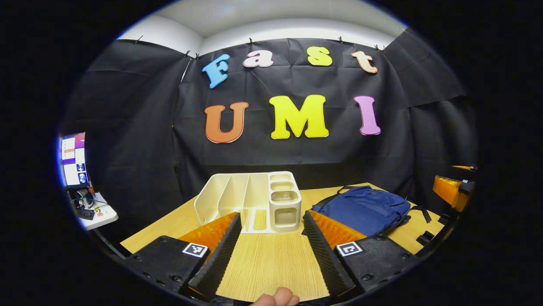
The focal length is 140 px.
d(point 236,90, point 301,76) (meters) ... 0.45
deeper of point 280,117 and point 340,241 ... point 280,117
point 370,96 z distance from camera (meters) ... 0.69
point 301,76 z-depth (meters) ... 0.79
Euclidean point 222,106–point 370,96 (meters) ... 1.02
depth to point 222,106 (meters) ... 0.86
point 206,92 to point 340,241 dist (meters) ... 1.13
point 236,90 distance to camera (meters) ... 0.85
